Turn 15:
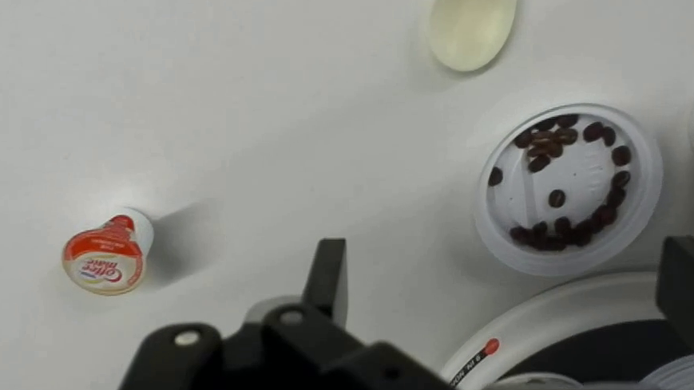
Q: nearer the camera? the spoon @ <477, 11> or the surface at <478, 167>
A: The spoon @ <477, 11>
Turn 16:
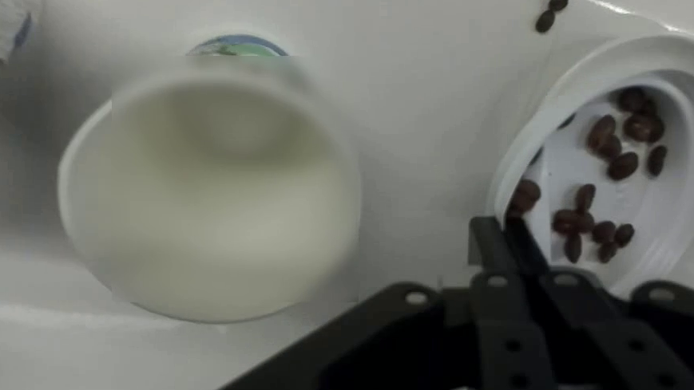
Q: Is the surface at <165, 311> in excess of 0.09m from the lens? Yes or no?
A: Yes
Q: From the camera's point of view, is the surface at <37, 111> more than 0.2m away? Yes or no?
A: Yes
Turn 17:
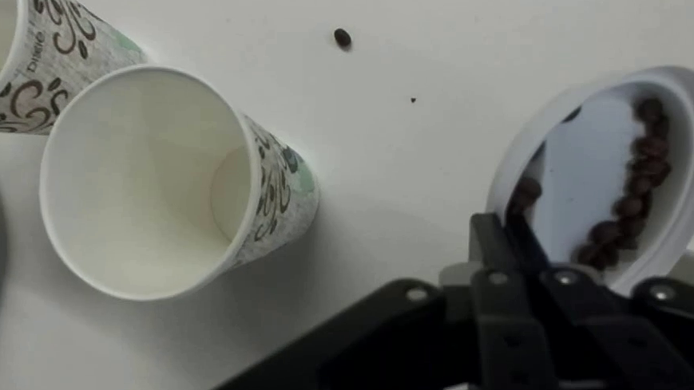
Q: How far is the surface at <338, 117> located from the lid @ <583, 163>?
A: Around 0.170m
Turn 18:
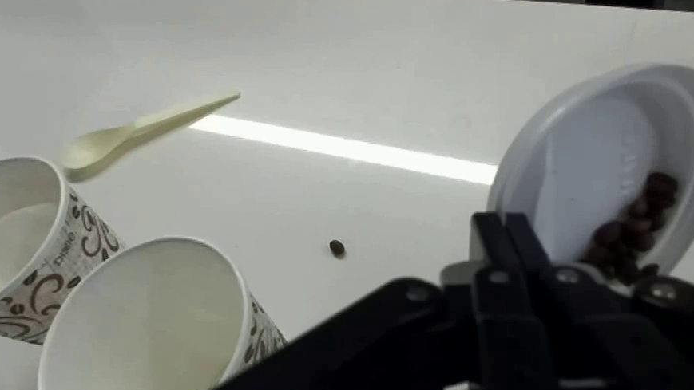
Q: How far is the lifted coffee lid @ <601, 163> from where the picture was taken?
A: Around 0.181m
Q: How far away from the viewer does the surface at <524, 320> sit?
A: Around 0.104m
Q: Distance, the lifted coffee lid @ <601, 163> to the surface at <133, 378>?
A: Around 0.224m
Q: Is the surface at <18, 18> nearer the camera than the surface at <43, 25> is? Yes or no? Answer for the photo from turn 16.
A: Yes
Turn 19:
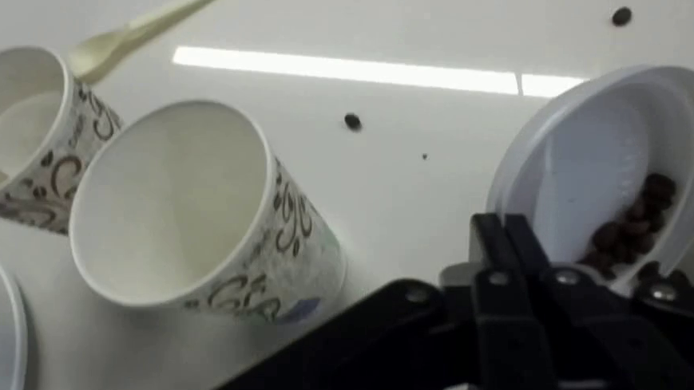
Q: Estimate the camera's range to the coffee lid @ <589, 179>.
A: Around 0.183m
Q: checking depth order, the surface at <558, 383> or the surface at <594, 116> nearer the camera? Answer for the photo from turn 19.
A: The surface at <558, 383>
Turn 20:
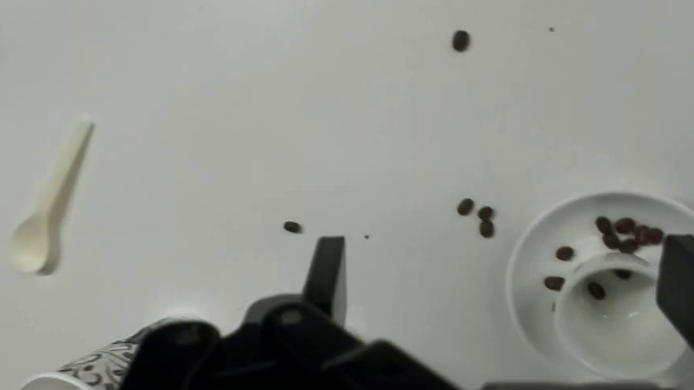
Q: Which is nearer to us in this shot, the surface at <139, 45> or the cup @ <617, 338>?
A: The cup @ <617, 338>
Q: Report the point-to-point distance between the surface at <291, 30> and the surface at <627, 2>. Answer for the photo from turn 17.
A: Around 0.182m
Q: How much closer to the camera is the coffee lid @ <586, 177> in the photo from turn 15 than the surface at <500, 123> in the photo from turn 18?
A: 0.099m
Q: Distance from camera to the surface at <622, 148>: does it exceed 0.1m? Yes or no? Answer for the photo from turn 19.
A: Yes
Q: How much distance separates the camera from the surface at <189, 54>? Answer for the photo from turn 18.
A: Around 0.518m
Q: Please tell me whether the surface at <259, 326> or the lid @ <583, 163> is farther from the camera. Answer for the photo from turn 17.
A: The surface at <259, 326>
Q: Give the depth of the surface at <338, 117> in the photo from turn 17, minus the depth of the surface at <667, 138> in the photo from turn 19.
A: 0.146m
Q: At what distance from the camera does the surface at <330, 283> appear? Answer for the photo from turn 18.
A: Around 0.357m
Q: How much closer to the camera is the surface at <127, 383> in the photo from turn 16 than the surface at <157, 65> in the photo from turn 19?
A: 0.083m
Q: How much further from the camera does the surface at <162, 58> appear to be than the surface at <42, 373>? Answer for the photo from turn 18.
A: Around 0.283m
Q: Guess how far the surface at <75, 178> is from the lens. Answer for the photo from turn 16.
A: Around 0.174m
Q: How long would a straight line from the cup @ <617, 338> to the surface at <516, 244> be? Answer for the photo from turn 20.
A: Around 0.078m
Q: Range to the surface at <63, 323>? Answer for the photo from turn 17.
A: Around 0.363m
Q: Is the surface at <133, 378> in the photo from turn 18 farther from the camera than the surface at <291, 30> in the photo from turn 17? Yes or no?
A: No
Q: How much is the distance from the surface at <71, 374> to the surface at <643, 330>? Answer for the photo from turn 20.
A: Around 0.333m
